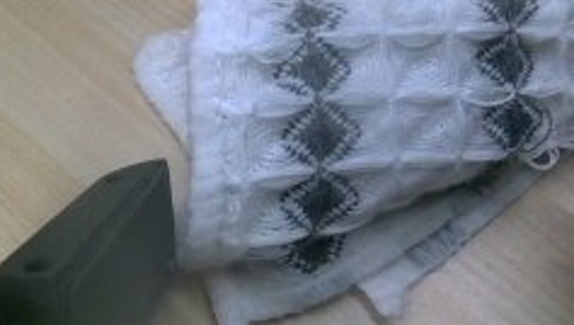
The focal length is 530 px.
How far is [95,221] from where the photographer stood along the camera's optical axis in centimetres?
7.2

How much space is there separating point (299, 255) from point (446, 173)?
0.102ft

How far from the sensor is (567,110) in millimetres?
96

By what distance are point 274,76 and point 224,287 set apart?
42 mm

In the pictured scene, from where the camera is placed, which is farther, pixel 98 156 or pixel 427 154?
pixel 98 156

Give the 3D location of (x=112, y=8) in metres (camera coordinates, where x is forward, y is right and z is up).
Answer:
(0.141, -0.045, 0.040)

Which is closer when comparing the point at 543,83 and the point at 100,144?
the point at 543,83

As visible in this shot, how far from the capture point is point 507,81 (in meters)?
0.091

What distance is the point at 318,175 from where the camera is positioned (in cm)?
8.8

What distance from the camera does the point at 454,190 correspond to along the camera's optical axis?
106mm

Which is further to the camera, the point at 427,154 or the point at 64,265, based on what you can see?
the point at 427,154

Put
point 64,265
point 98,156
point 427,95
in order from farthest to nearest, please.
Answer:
point 98,156, point 427,95, point 64,265

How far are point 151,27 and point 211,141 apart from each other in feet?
0.231

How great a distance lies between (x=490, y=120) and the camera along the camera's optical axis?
0.092m

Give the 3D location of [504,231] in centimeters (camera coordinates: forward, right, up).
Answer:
(10.3, 4.4, -1.4)

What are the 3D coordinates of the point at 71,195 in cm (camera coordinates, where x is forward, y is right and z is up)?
(11.6, -4.5, -0.7)

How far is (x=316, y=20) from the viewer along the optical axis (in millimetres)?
89

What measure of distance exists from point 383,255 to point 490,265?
2.1 centimetres

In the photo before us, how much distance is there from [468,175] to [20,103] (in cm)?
10.3

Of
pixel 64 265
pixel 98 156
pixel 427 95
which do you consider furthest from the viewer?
pixel 98 156

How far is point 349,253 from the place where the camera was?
10.1 cm

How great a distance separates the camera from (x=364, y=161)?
0.088 meters
